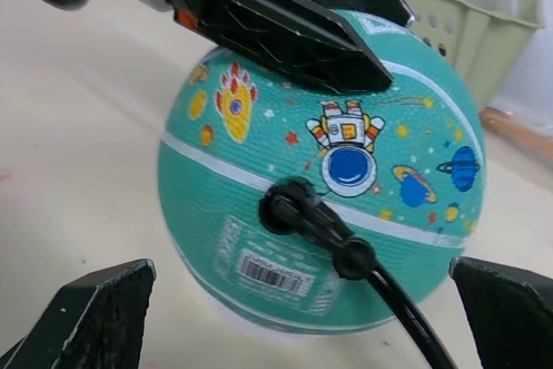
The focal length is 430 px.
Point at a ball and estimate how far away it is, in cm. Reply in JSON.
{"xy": [395, 158], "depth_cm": 17.2}
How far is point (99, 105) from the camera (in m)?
0.385
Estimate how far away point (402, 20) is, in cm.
21.7
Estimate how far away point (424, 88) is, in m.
0.176
